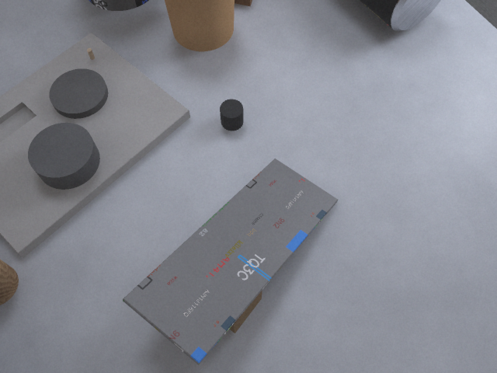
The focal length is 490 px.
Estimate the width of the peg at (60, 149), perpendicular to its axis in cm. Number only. 5.2
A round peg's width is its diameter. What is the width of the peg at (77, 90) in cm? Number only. 5.0
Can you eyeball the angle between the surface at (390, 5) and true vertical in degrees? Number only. 9
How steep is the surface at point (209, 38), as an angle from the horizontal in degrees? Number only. 87
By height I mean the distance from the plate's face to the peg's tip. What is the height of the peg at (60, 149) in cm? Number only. 2.1
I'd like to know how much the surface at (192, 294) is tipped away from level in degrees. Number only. 16
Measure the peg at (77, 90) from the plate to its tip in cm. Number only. 0.8
